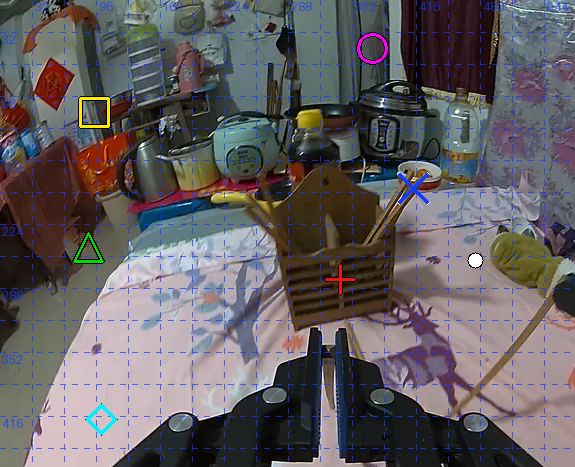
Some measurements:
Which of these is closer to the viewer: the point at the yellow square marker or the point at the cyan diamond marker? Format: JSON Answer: {"result": "point at the cyan diamond marker"}
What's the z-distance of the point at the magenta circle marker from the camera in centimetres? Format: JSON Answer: {"result_cm": 189.4}
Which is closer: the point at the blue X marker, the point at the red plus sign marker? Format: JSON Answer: {"result": "point at the blue X marker"}
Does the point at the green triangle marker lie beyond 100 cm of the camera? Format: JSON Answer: {"result": true}
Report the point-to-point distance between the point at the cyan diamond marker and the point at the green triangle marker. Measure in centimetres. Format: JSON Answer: {"result_cm": 192.9}
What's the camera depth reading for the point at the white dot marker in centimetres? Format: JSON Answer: {"result_cm": 45.6}
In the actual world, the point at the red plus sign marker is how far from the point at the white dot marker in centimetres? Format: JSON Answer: {"result_cm": 27.8}
